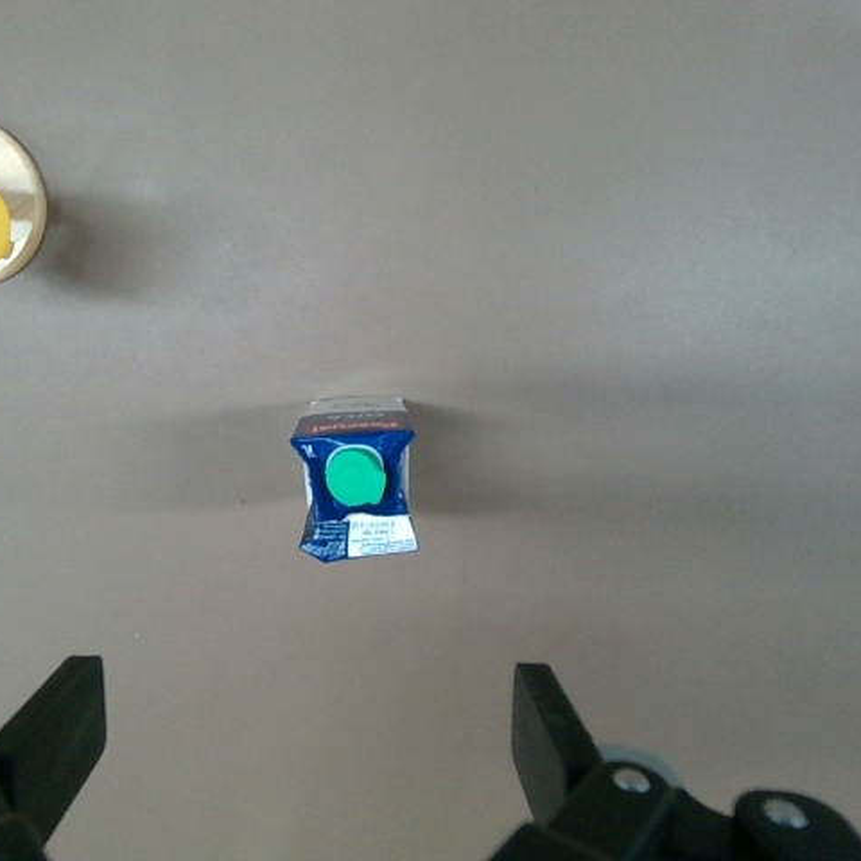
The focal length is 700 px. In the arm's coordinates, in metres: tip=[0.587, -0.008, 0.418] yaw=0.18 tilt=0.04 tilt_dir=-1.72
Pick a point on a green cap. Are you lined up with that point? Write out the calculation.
Green cap: at (354, 474)
Spot straight below the gripper: (340, 501)
Offset right in the picture ≈ 0.009 m
Offset up in the picture ≈ 0.016 m
Picture right, in the arm's axes = (cos(yaw), sin(yaw)) = (cos(0.18), sin(0.18)) = (0.984, 0.179)
Picture up, in the arm's axes = (-sin(yaw), cos(yaw)) = (-0.179, 0.984)
Move = offset right × picture right + offset up × picture up = 0.009 × (0.984, 0.179) + 0.016 × (-0.179, 0.984) = (0.006, 0.017) m
New position = tip + move = (0.587, -0.008) + (0.006, 0.017) = (0.593, 0.009) m
Distance to move = √(0.006² + 0.017²) = 0.018 m
Lined up (within 0.02 m)? 0.018 < 0.02, so yes
